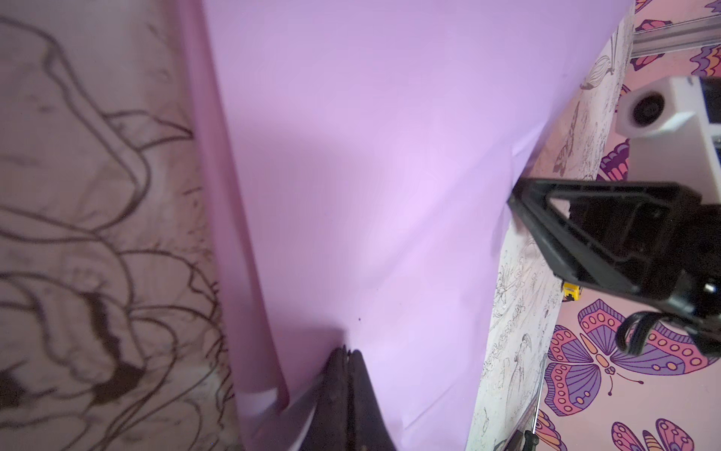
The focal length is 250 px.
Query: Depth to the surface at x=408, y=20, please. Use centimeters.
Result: 6.8 cm
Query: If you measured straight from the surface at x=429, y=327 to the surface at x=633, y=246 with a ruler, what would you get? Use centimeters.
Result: 13.9 cm
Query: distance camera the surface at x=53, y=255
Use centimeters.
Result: 4.4 cm
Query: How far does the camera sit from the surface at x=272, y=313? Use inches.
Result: 2.8 in
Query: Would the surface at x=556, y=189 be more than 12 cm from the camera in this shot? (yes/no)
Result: yes
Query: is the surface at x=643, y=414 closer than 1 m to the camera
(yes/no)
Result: yes
